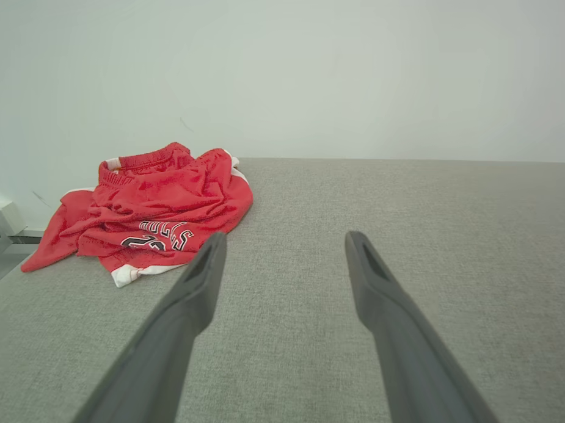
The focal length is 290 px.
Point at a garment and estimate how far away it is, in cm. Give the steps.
Position in the image: (169, 197)
Edges: (36, 250), (246, 178)
Size in pixels = √((246 - 36)² + (250 - 178)²) = 222 px
Physical size ≈ 23.9 cm
Depth = focal length × physical size / size in pixels = 290 × 23.9 / 222 = 31.2 cm
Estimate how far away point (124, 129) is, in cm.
64.0
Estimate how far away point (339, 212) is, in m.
0.310
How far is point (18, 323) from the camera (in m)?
0.229
